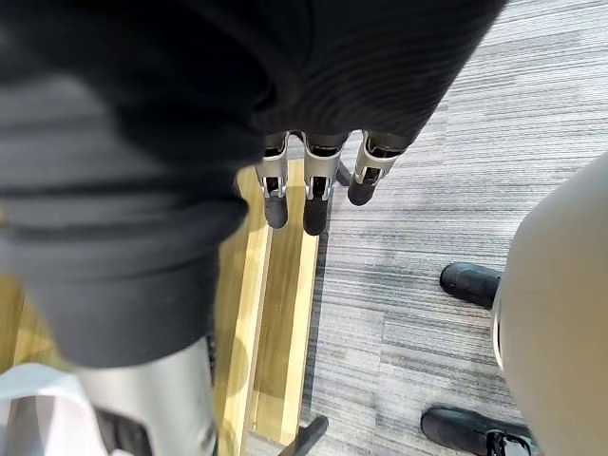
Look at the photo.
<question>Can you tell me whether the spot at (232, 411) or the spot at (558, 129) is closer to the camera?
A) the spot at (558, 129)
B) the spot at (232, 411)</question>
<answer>B) the spot at (232, 411)</answer>
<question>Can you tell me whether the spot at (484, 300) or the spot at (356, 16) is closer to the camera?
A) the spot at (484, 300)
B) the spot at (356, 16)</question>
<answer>B) the spot at (356, 16)</answer>
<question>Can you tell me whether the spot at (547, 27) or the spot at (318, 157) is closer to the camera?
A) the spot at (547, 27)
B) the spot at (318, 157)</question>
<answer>B) the spot at (318, 157)</answer>
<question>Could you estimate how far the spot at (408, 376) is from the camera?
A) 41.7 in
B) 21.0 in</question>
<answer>B) 21.0 in</answer>
